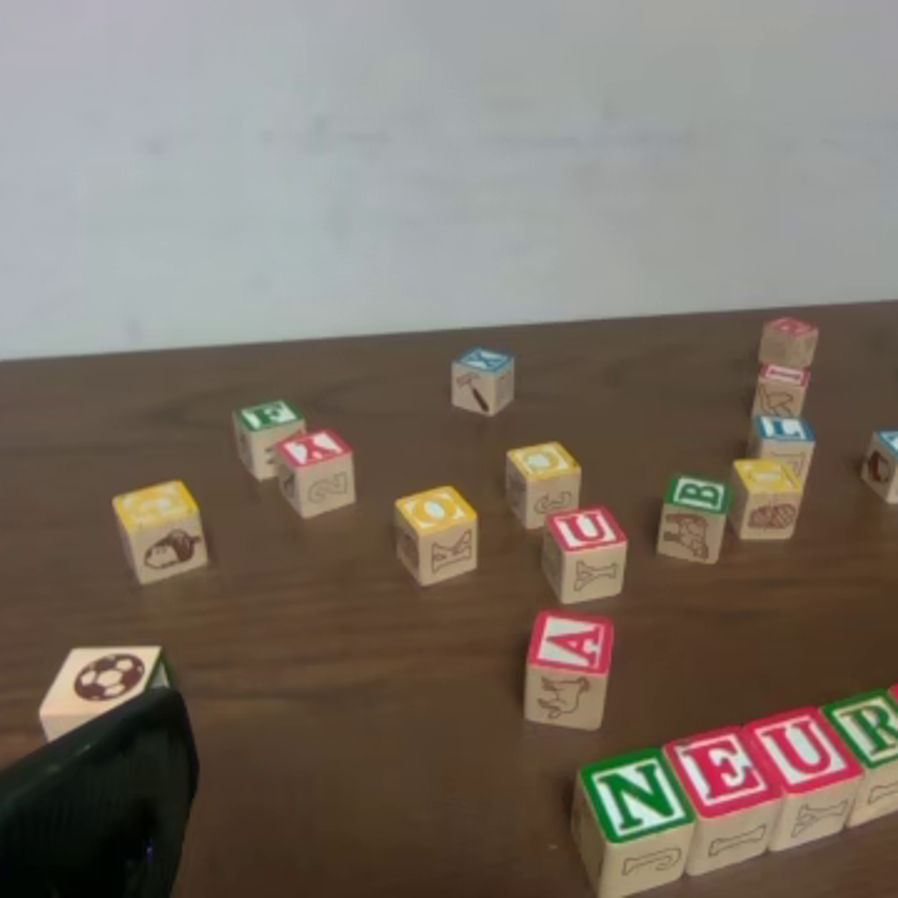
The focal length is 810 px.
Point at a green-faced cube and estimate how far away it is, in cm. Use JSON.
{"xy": [270, 422], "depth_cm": 42.8}
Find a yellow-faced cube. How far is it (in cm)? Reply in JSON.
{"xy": [437, 520], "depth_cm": 36.5}
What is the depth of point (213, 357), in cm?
56.4
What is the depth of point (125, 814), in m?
0.08
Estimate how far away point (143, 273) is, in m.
0.54
